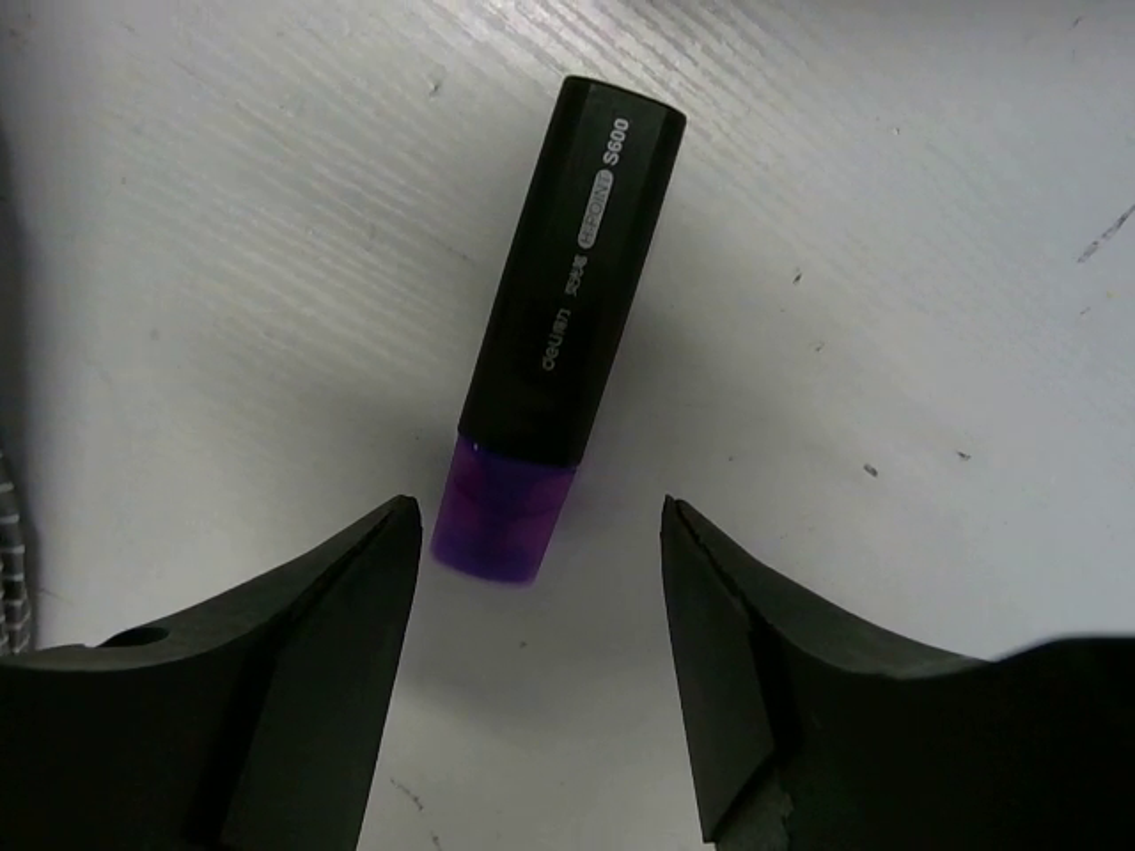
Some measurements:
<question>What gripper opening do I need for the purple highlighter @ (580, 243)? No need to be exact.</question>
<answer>26 mm</answer>
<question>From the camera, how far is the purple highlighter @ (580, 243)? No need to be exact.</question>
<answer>131 mm</answer>
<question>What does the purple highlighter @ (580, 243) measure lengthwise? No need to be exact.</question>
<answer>103 mm</answer>
